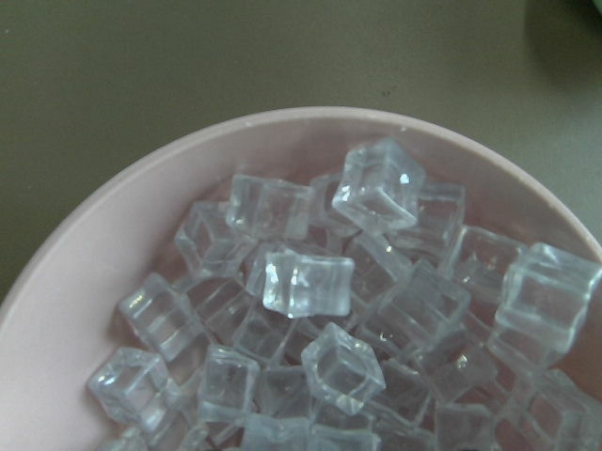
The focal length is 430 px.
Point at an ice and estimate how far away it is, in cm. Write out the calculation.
Position in the image: (381, 180)
Edge pixels: (367, 231), (395, 143)
Size in the image = √((395 − 367)² + (231 − 143)²) = 92 px
Actual size ≈ 3.1 cm
Depth = focal length × actual size / size in the image = 430 × 3.1 / 92 = 14.5 cm
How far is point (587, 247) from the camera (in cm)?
13.4
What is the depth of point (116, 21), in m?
0.232
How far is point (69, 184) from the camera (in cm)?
21.8
